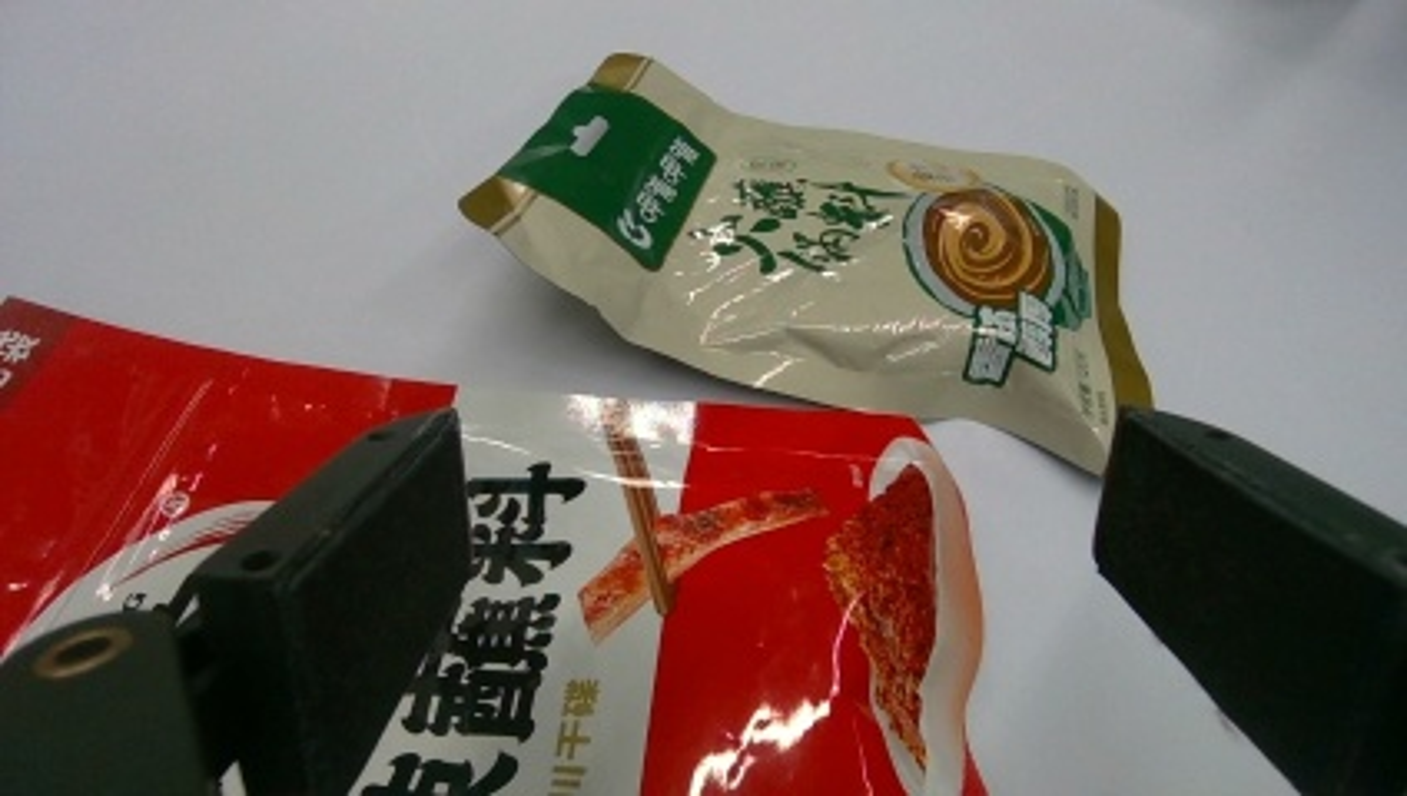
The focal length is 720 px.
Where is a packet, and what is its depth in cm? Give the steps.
Location: (867, 273)
Edge pixels: (498, 169), (1127, 333)
Span in pixels = √((1127 − 498)² + (333 − 169)²) = 650 px
Actual span ≈ 17.6 cm
Distance = focal length × actual span ÷ span in pixels = 720 × 17.6 ÷ 650 = 19.5 cm
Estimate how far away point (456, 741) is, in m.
0.125
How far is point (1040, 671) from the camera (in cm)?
14.6
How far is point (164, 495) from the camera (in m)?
0.151
